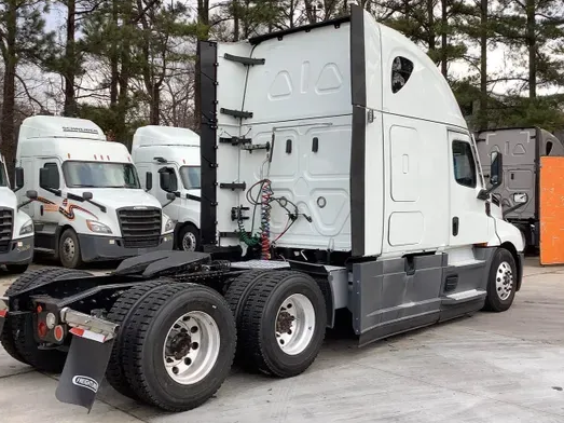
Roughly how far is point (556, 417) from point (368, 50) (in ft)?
11.1

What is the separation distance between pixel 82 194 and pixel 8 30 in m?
7.14

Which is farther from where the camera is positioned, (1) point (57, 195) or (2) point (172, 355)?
(1) point (57, 195)

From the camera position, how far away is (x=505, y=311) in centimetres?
853

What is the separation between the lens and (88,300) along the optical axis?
5.04m

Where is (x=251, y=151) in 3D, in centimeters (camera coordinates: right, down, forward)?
(-33, -66, 714)

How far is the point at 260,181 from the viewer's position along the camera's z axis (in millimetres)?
7012

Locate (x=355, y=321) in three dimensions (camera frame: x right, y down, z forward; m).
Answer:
(0.68, 1.01, 5.96)

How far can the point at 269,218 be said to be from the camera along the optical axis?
688 cm

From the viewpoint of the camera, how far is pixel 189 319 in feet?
16.2

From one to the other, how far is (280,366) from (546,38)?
57.8 feet

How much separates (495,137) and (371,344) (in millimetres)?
10443

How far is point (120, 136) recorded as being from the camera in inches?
822

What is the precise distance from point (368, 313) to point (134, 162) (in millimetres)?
11923

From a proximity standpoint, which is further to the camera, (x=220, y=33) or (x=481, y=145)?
(x=220, y=33)

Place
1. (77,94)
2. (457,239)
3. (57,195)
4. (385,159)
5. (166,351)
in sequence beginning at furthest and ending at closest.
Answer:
(77,94), (57,195), (457,239), (385,159), (166,351)

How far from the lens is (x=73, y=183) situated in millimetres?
13584

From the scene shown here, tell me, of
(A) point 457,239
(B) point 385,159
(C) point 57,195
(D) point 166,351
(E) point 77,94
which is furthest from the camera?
(E) point 77,94

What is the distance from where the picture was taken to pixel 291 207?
6785 mm

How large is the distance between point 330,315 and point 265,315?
90cm

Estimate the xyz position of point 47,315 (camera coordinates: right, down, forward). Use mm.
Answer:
(-1754, 780, 4882)

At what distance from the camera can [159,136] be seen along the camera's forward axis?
1640 centimetres
